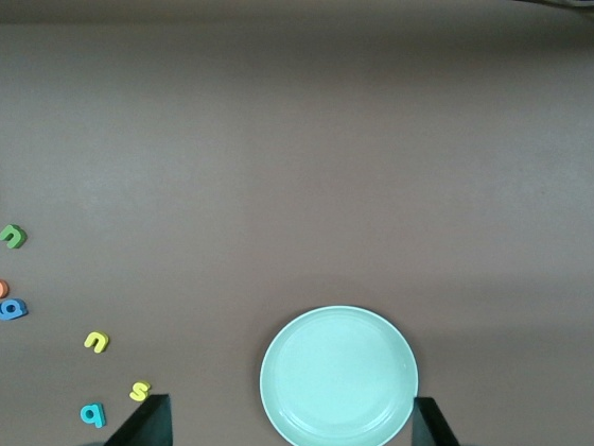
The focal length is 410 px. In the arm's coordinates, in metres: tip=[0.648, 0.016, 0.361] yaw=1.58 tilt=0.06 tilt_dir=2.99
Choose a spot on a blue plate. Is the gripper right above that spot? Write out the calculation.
Blue plate: pixel (337, 382)
Going straight down, the gripper lands at: (309, 287)
Error right in the picture ~ 0.035 m
Error up in the picture ~ -0.125 m
Picture right, in the arm's axes = (cos(yaw), sin(yaw)) = (cos(1.58), sin(1.58)) = (-0.009, 1.000)
Picture up, in the arm's axes = (-sin(yaw), cos(yaw)) = (-1.000, -0.009)
Move = error right * picture right + error up * picture up = 0.035 * (-0.009, 1.000) + (-0.125) * (-1.000, -0.009) = (0.125, 0.036) m
Goal = tip + move = (0.648, 0.016) + (0.125, 0.036) = (0.773, 0.052) m
Distance to move = sqrt(0.125**2 + 0.036**2) = 0.130 m
Lined up (within 0.02 m)? 0.130 >= 0.02, so no
